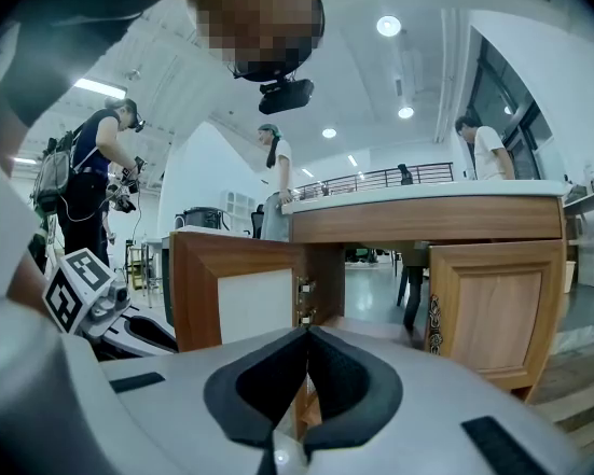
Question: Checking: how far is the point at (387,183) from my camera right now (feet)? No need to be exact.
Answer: 17 feet

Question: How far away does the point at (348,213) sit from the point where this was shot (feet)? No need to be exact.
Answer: 1 foot

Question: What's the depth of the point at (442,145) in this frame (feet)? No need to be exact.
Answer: 14 feet

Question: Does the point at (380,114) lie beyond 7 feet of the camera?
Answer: yes

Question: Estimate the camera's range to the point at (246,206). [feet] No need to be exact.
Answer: 14 feet

